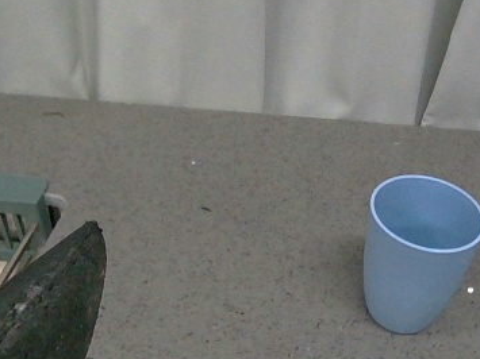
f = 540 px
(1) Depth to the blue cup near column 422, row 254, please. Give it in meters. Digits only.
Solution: 0.342
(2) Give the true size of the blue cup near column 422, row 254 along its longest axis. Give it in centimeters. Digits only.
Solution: 11.8
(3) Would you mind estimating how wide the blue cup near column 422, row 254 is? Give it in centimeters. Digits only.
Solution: 7.2
